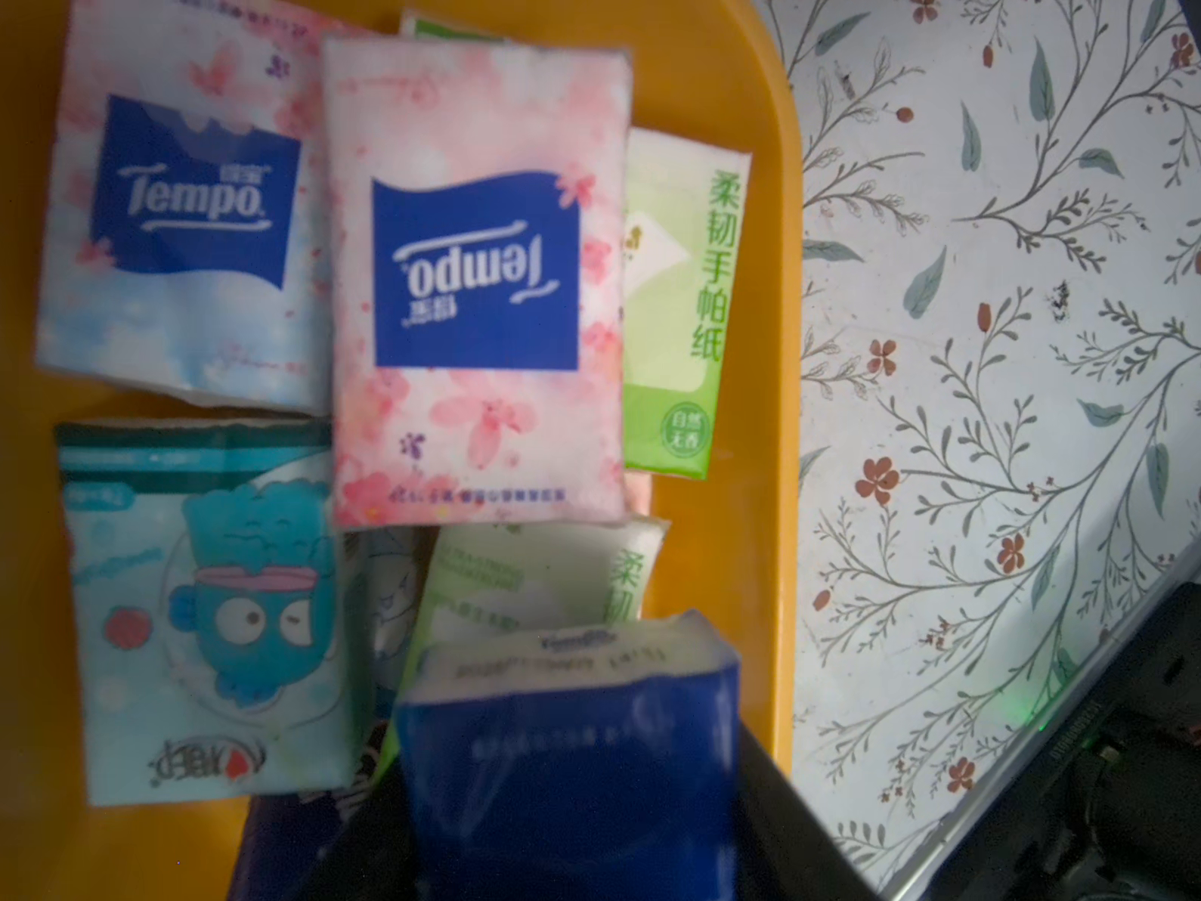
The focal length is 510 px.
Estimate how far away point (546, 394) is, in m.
0.08
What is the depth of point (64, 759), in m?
0.10
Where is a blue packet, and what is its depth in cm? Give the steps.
Position in the image: (567, 735)
Opposite edges: (402, 759), (735, 759)
Size in pixels = 735 - 402 = 333 px
Real size ≈ 4.3 cm
Distance = focal length × real size / size in pixels = 510 × 4.3 / 333 = 6.6 cm
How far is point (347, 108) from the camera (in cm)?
7.9
